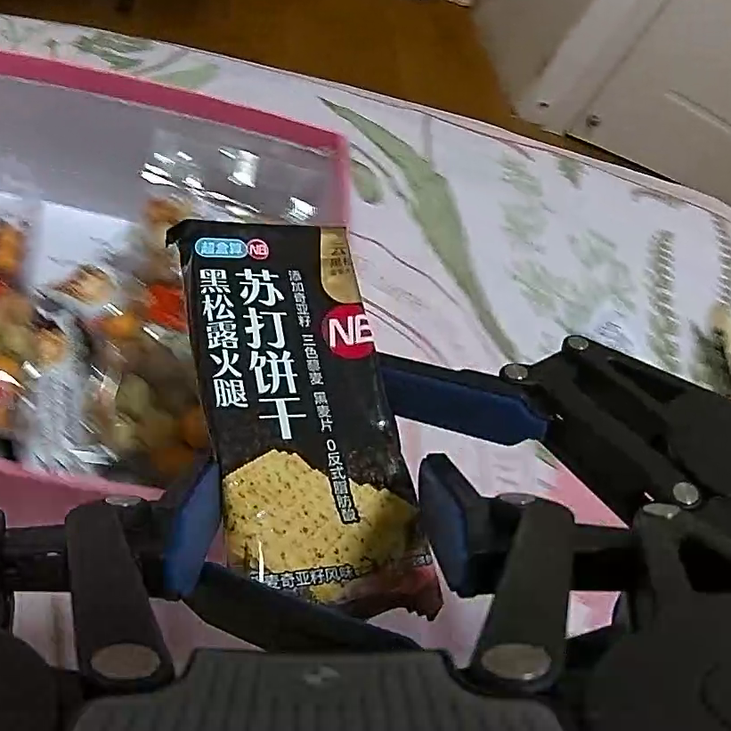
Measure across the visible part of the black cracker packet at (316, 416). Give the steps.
Physical span ≈ 4.5 cm
Opposite edges: (211, 436), (387, 404)
Span in pixels = sqrt((387 - 211)^2 + (436 - 404)^2) = 179 px
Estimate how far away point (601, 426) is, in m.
0.17
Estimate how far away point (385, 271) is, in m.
0.45
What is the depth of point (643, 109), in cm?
141.1
